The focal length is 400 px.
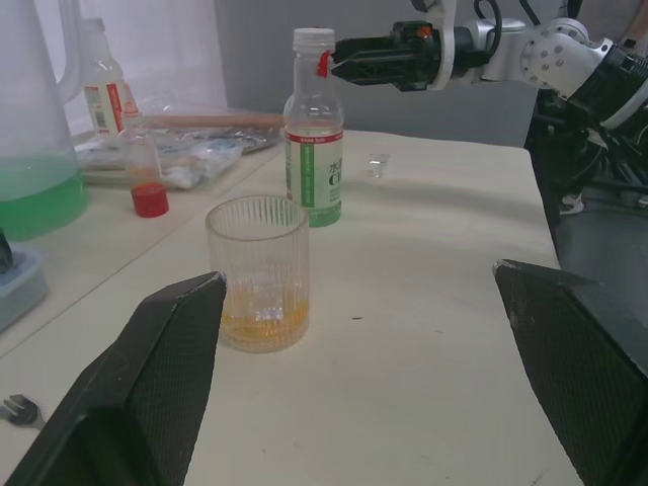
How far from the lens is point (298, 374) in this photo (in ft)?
0.884

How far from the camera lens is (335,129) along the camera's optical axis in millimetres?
400

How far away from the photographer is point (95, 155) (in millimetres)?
524

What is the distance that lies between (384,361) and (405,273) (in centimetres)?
11.0

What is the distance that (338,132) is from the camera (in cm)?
40.6

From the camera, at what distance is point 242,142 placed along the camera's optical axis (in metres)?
0.620

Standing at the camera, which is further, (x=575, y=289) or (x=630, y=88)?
(x=630, y=88)

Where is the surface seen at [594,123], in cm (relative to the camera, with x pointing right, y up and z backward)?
(27.4, 12.1, -39.7)

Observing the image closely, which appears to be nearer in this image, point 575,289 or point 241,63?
point 575,289

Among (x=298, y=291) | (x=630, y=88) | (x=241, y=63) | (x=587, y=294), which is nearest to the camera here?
(x=587, y=294)

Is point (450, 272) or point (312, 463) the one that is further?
point (450, 272)

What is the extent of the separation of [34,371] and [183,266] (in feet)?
0.464

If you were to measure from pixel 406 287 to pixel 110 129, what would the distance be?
0.532 metres

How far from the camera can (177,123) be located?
708 mm

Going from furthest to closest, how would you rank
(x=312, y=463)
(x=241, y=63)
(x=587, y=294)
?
(x=241, y=63), (x=312, y=463), (x=587, y=294)

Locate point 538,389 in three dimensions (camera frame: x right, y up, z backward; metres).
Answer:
(0.044, -0.030, -0.082)

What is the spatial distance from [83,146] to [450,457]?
0.580m

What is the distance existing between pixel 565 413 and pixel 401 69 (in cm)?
36.9

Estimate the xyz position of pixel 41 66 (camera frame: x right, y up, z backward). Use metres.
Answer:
(-0.285, 0.178, -0.396)

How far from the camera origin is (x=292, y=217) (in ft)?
0.926

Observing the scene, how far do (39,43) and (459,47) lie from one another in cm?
41.5

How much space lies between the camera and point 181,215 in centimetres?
46.7

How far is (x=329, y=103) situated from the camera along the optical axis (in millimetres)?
388
